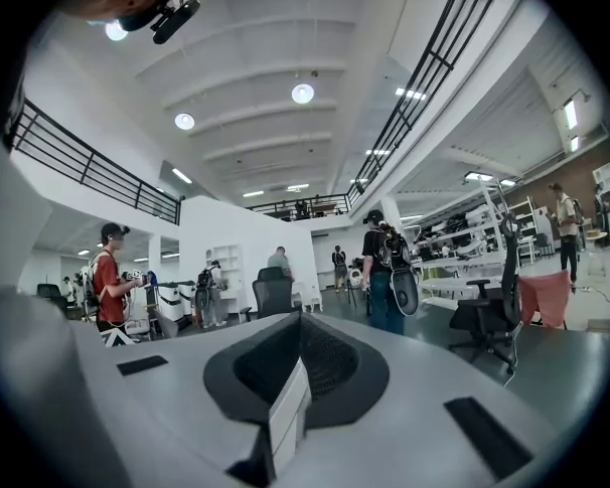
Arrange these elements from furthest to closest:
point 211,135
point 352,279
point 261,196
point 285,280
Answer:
point 261,196 > point 211,135 > point 352,279 > point 285,280

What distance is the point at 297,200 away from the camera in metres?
5.756

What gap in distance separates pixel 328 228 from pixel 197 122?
5847 mm

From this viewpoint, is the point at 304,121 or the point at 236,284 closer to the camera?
the point at 236,284

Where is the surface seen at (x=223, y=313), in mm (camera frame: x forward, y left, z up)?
(3231, 1946, -1685)

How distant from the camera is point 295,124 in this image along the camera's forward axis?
180.01 inches

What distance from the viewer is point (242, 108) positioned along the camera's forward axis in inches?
140.06

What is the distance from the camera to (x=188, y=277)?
3.500m

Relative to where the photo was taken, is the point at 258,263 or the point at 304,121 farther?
the point at 304,121

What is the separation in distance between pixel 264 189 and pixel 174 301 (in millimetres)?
6952

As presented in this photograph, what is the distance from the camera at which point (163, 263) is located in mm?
4934

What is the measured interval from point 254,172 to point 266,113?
3.004m

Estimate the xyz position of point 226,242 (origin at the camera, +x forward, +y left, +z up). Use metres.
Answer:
(3.698, 2.033, 0.020)

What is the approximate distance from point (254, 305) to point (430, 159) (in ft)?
15.235

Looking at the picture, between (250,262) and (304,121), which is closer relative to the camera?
(250,262)

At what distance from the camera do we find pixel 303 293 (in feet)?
11.371

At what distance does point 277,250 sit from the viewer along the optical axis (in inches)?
141.75

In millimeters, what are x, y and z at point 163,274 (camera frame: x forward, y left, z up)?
(4845, 5810, -1281)

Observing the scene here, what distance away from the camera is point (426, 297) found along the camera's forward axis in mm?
2713

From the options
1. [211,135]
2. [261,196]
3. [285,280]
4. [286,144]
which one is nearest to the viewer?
[285,280]

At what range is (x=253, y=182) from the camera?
724.1cm

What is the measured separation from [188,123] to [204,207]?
7.688 ft

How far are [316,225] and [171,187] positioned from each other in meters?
6.386
